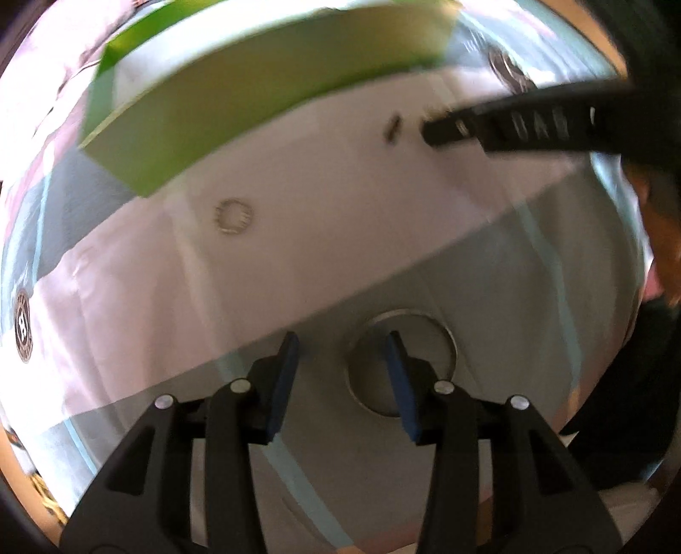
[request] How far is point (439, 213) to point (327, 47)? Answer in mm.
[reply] 122 millimetres
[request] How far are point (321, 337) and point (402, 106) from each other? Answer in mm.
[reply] 160 millimetres
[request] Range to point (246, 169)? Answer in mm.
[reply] 141 millimetres
